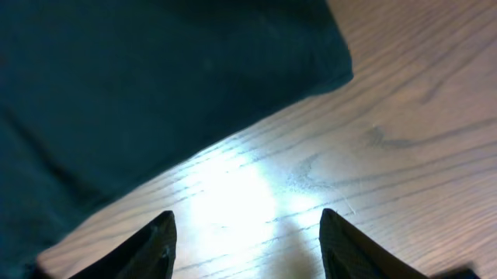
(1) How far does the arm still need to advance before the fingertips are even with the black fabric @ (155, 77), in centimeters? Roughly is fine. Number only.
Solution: 14
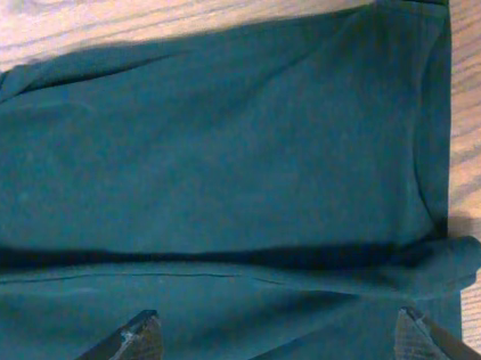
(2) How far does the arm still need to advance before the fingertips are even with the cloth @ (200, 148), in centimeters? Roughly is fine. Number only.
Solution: 21
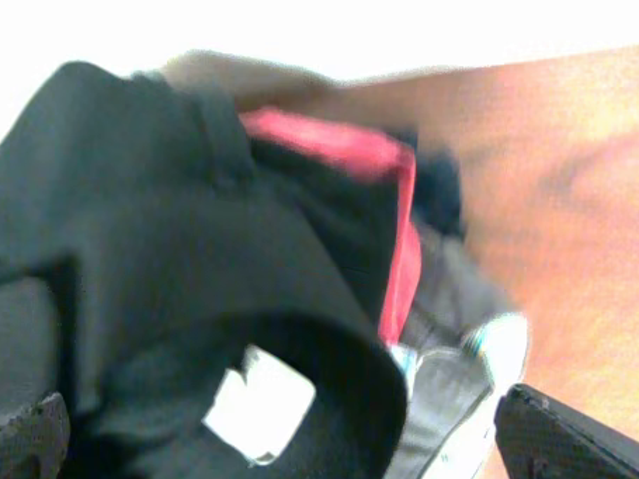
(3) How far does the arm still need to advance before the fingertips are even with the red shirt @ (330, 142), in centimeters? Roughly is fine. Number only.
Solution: 17
